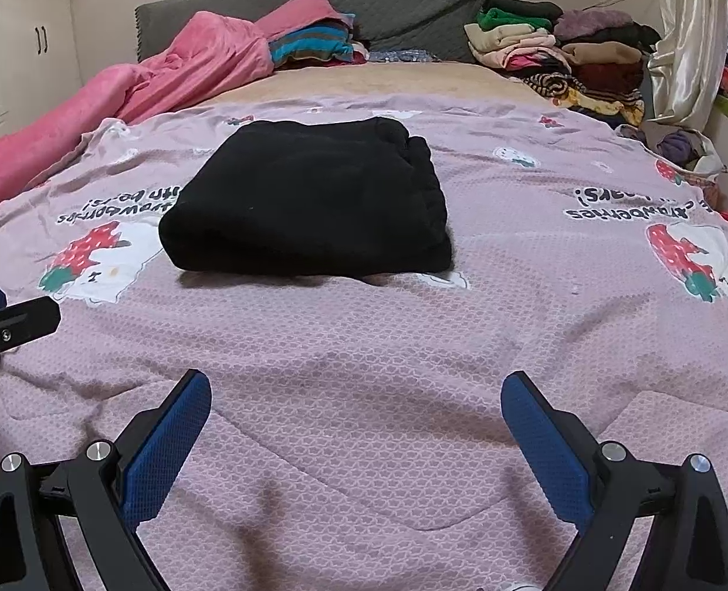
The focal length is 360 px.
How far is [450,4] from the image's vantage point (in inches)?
57.75

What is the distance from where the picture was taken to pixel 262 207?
0.715 feet

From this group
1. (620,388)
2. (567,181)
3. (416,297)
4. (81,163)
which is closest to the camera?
(620,388)

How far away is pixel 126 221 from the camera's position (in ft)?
1.024

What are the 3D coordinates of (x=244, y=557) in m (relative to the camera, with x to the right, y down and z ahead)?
(-0.045, 0.102, 0.106)

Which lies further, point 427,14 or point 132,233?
point 427,14

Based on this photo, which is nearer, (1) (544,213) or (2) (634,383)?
(2) (634,383)

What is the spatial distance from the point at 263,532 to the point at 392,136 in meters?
0.316

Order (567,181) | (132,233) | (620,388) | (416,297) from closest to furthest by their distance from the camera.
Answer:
1. (620,388)
2. (416,297)
3. (132,233)
4. (567,181)

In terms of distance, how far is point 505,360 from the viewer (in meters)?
0.170

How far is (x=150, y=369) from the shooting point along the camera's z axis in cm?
16.6

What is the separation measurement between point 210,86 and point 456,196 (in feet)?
3.527

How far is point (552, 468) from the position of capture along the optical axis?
7.2 centimetres

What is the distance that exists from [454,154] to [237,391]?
1.229 ft

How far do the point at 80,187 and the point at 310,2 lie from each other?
1.705 m

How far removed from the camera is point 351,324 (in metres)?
0.196

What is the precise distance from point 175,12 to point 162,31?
0.147 meters

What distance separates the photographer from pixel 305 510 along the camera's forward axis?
125mm

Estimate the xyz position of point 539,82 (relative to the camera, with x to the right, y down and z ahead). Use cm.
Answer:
(78.7, -92.5, 124.5)

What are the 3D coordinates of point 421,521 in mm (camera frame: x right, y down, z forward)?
(23, 91, 123)

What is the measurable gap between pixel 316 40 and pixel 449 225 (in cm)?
156.8

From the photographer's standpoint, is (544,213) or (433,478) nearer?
(433,478)

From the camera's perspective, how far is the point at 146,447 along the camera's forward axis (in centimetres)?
6.7
